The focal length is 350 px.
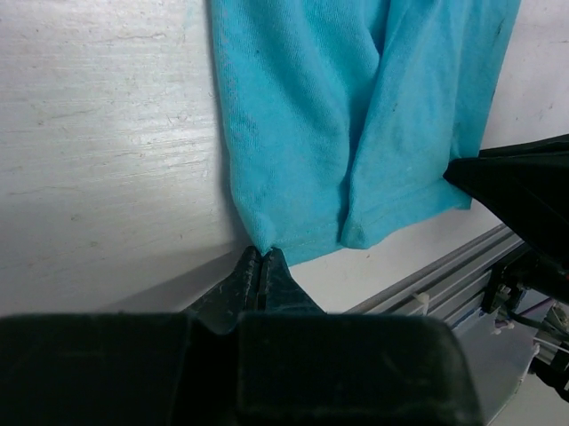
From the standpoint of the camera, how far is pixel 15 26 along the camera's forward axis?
0.083m

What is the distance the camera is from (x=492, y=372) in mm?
583

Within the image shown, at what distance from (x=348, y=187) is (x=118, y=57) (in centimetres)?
10.7

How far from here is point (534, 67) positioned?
0.251 meters

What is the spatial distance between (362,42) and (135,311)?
5.31 inches

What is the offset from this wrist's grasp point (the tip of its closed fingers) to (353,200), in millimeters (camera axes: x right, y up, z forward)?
(41, 24, 14)

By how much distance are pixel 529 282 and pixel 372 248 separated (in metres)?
0.331

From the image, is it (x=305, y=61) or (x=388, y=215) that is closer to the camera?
(x=305, y=61)

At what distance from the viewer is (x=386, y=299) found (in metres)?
0.250

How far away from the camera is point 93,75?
96 mm

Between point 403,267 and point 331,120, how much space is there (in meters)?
0.147

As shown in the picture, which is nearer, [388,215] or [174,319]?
[174,319]

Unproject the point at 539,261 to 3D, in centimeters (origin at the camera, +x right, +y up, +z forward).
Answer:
(31.1, -5.4, 41.1)

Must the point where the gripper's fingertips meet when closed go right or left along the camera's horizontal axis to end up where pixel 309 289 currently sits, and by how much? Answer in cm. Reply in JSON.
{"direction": "right", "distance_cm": 2.3}

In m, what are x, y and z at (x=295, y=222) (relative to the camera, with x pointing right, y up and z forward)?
(0.008, -0.003, 0.150)

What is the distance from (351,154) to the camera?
0.157 metres

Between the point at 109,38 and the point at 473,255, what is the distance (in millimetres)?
335

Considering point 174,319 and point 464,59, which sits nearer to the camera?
point 174,319

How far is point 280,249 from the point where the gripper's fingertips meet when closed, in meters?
0.007

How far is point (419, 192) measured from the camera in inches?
7.80

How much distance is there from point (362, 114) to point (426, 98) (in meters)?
0.039

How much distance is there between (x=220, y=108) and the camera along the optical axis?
0.121m

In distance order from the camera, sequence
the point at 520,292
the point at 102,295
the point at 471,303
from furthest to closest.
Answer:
1. the point at 520,292
2. the point at 471,303
3. the point at 102,295

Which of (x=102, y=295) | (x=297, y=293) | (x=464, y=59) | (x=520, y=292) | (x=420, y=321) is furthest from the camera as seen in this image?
(x=520, y=292)

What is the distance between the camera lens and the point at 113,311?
126 millimetres

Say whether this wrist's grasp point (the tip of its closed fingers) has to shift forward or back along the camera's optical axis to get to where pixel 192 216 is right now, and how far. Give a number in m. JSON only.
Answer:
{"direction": "back", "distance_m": 0.019}

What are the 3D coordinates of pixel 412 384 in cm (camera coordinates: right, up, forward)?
(1.2, -1.5, 3.1)
